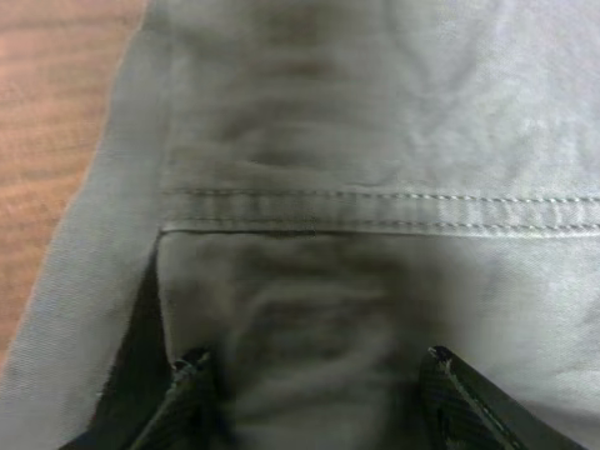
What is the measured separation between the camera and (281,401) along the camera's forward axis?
0.340ft

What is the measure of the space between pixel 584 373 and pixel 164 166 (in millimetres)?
132

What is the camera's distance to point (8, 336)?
0.110m

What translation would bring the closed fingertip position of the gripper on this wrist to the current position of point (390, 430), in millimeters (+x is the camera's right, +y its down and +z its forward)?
(19, 18, 6)

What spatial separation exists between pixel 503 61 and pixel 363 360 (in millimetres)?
103

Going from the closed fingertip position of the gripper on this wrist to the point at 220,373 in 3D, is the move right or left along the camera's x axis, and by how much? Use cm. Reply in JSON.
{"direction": "left", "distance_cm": 2.4}

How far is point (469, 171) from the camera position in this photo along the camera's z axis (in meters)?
0.120

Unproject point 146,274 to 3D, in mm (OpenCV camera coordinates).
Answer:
(-43, 14, 117)

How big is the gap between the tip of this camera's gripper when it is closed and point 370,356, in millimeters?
19

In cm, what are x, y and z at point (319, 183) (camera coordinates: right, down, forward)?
(0.6, -1.2, 12.1)

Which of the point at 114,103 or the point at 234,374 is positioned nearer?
the point at 234,374

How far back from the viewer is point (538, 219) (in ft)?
0.377

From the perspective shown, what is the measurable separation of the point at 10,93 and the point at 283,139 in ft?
0.289

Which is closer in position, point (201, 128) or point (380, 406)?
point (380, 406)

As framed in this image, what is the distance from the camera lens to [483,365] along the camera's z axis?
106 millimetres

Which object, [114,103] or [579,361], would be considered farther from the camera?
[114,103]

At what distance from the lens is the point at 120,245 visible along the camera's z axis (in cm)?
11.7

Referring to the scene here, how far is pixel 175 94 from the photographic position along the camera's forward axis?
13.1cm

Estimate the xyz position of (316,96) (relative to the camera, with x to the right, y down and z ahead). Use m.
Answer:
(0.005, -0.040, 0.128)

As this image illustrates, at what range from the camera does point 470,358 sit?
10.6cm

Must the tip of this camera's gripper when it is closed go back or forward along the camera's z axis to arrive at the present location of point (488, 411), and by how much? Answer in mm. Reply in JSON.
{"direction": "back", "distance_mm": 33}

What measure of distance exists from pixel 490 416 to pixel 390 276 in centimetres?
5.4

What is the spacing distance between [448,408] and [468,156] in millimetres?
75

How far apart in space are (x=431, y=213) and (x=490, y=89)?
0.153 ft

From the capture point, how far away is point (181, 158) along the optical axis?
12.6 cm
